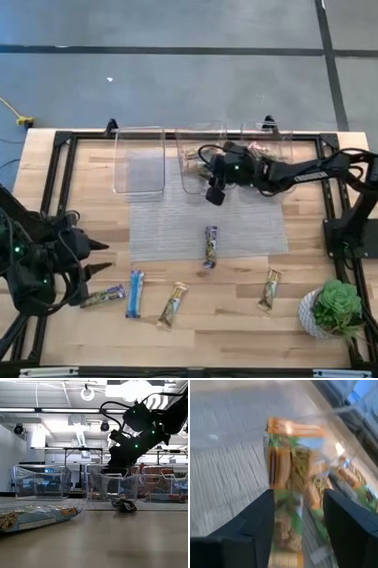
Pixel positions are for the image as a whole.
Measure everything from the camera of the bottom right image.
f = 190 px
What is the lateral distance, with direction, from the gripper tips to the tan-green bar near [292, 469]? Roughly is fine. Answer in a sentence.

In the left-right direction, the tan-green bar near [292, 469] is displaced from the claw by 4 mm to the left.

Up or down in the image to point at the tan-green bar near [292, 469]? Answer in a sentence.

To aim directly at the tan-green bar near [292, 469], the end effector must shift, in its own camera frame, up.

